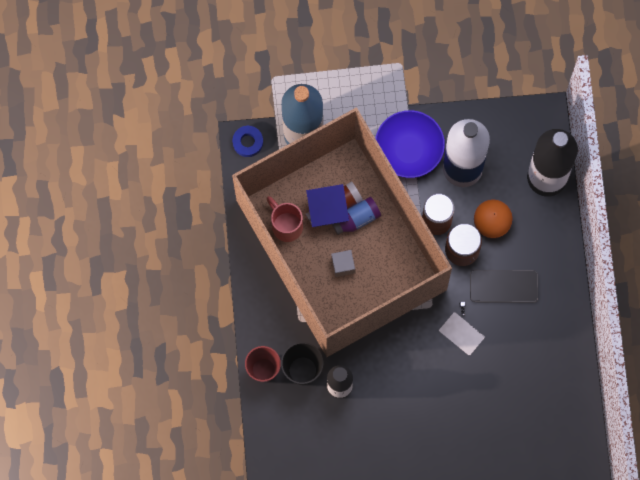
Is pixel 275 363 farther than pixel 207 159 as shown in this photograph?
No

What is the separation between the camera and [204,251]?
588.2 cm

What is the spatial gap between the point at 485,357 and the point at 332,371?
354 millimetres

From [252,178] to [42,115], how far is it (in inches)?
46.62

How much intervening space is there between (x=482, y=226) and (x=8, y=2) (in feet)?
5.481

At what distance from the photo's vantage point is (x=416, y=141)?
5095 mm

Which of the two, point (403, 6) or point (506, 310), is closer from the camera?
point (506, 310)

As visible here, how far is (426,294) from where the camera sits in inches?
194.30

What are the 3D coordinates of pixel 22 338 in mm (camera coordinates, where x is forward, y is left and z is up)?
(5834, 749, -248)

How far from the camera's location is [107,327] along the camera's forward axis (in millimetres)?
5839

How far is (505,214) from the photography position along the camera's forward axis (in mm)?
4988

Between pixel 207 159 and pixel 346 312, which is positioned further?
pixel 207 159

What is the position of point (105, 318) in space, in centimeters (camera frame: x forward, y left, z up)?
(584.4, 54.1, -19.8)

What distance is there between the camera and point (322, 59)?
5995 mm

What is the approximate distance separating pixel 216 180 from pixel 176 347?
44.4 centimetres

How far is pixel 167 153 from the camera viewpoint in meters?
5.941

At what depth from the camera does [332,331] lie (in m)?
5.001
